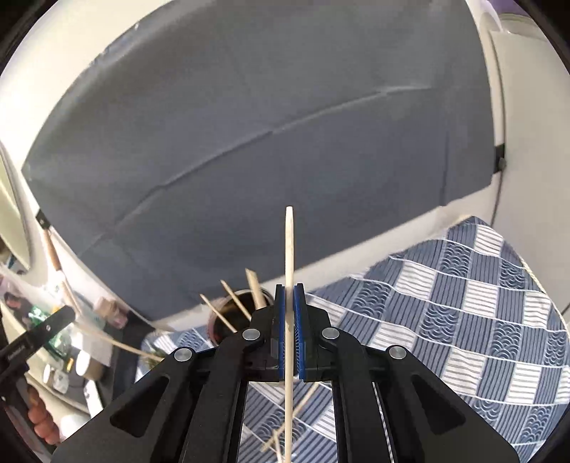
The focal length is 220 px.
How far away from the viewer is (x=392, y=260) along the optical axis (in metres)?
0.42

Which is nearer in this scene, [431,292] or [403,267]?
[431,292]

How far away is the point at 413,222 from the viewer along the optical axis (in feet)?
1.55

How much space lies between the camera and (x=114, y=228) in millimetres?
366

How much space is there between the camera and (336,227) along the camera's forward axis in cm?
44.9

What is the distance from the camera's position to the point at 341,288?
16.95 inches

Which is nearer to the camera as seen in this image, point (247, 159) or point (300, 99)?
point (300, 99)

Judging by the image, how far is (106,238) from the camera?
0.38m

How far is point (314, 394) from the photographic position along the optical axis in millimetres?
293

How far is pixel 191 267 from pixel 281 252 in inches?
8.01

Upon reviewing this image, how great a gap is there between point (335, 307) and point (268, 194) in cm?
24.8

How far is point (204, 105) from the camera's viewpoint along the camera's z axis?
0.27 meters

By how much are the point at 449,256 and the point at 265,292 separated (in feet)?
1.23

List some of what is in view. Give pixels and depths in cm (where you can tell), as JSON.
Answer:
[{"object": "long pale chopstick", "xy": [289, 256]}, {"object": "checked cloth", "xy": [445, 321], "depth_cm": 28.6}, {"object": "holder", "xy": [228, 321], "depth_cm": 30.4}]

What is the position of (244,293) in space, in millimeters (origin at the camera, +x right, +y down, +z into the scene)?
(-58, 82, 311)

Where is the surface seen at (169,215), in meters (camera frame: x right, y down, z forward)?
(-0.214, -0.042, 0.371)

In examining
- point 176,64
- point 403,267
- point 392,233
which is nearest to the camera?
point 176,64

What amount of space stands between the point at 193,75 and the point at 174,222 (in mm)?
267
